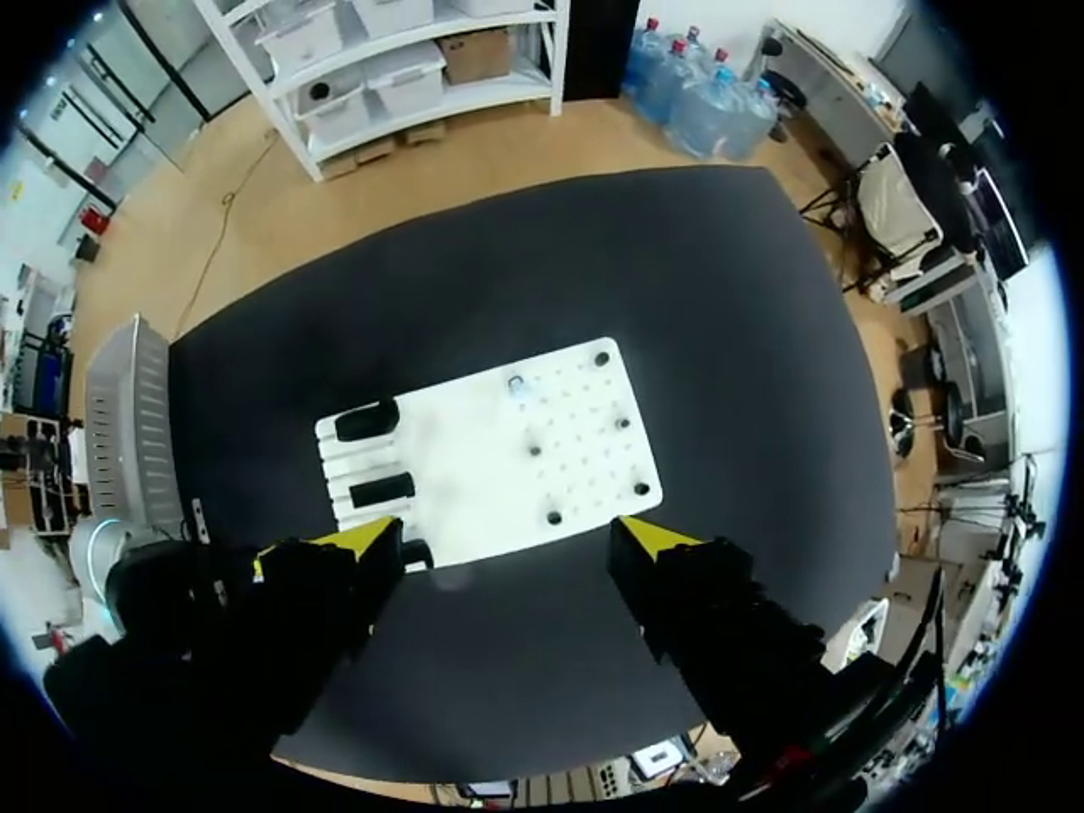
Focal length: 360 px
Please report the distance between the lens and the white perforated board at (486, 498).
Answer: 11.7 inches
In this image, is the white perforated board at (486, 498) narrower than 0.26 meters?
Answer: yes
